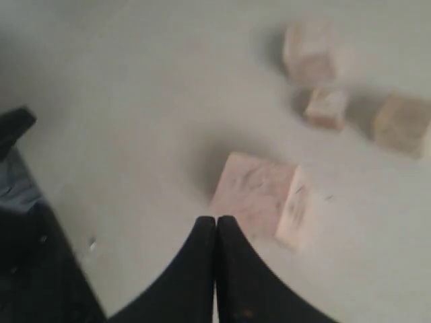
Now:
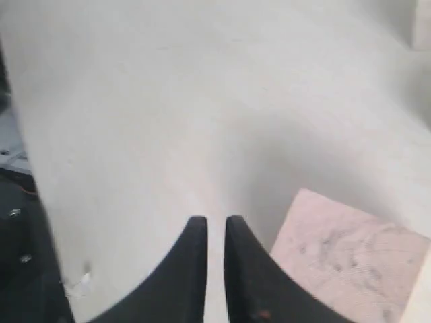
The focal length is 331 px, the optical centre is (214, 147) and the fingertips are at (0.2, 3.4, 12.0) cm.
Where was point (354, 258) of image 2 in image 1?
[260, 182]
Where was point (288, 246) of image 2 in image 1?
[226, 182]
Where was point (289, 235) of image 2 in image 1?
[226, 177]
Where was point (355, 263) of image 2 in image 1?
[260, 184]
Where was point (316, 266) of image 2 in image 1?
[241, 189]
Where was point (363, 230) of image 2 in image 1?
[264, 167]
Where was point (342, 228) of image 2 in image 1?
[253, 168]
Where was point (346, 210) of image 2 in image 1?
[254, 159]
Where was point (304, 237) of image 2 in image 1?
[234, 176]
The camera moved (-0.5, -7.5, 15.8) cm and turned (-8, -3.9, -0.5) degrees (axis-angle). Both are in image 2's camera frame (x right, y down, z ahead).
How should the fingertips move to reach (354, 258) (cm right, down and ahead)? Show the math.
In image 1: (260, 182)
Lens distortion: small
Corrected for the turn = (260, 182) rotated by (8, 3.9, 0.5) degrees = (283, 136)
Parallax in y = 136 − 258 = -122 px
Pixels from centre = 136 − 147 = -11 px
Depth = (focal length × move down − pixels from centre × move ahead) ÷ parallax = (331 × (-7.5) − (-11) × 15.8) ÷ (-122) = (-2482.5 − (-173.8)) ÷ (-122) = -2308.7 ÷ (-122) = 18.9 cm
Right of the camera = (x − centre x) × depth ÷ focal length = (354 − 214) × 18.9 ÷ 331 = 8.0 cm
Down from the camera = (y − centre y) × depth ÷ focal length = (258 − 147) × 18.9 ÷ 331 = 6.3 cm
From the fingertips = (right, down, depth) − fingertips = (8.0, 6.3, 18.9) − (0.2, 3.4, 12.0) = (7.8, 2.9, 6.9) cm
Between the fingers? no
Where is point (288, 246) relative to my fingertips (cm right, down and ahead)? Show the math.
In image 1: (226, 182)
Lens distortion: small
Corrected for the turn = (226, 182) rotated by (8, 3.9, 0.5) degrees = (248, 136)
Parallax in y = 136 − 246 = -110 px
Pixels from centre = 136 − 147 = -11 px
Depth = (focal length × move down − pixels from centre × move ahead) ÷ parallax = (331 × (-7.5) − (-11) × 15.8) ÷ (-110) = (-2482.5 − (-173.8)) ÷ (-110) = -2308.7 ÷ (-110) = 21.0 cm
Right of the camera = (x − centre x) × depth ÷ focal length = (288 − 214) × 21.0 ÷ 331 = 4.7 cm
Down from the camera = (y − centre y) × depth ÷ focal length = (246 − 147) × 21.0 ÷ 331 = 6.3 cm
From the fingertips = (right, down, depth) − fingertips = (4.7, 6.3, 21.0) − (0.2, 3.4, 12.0) = (4.5, 2.9, 9.0) cm
Between the fingers? no
